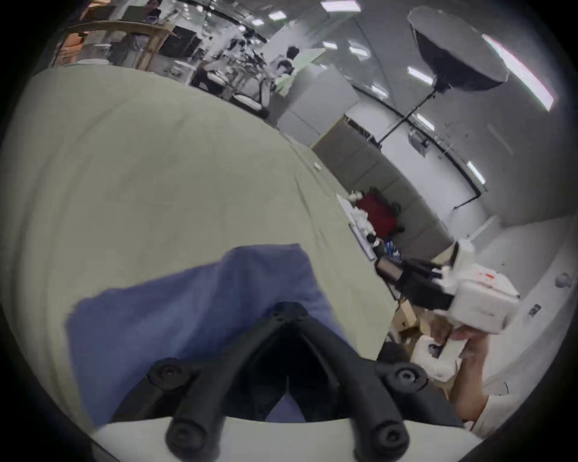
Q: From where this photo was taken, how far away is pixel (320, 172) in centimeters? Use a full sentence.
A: Pixel (320, 172) appears at a camera distance of 86.9 centimeters.
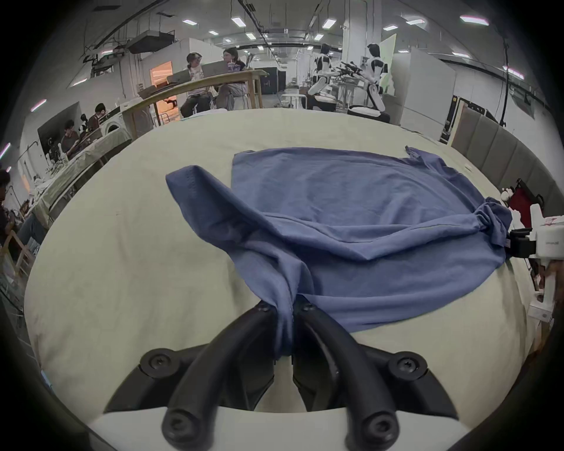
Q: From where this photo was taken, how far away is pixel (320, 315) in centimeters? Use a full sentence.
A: Pixel (320, 315) appears at a camera distance of 8.0 centimeters.
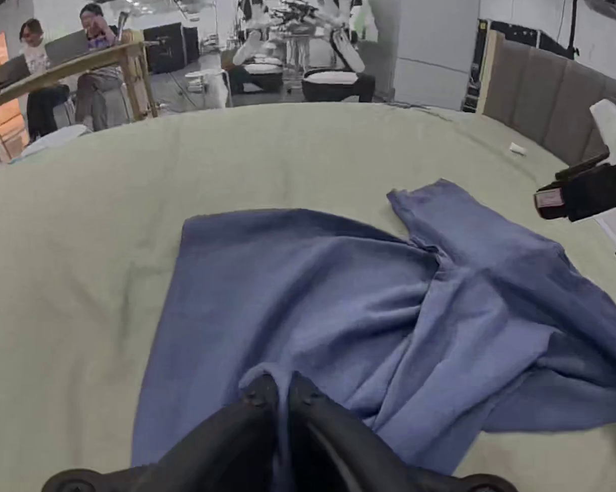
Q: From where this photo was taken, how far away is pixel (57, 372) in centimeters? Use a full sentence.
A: Pixel (57, 372) appears at a camera distance of 14.9 centimeters.
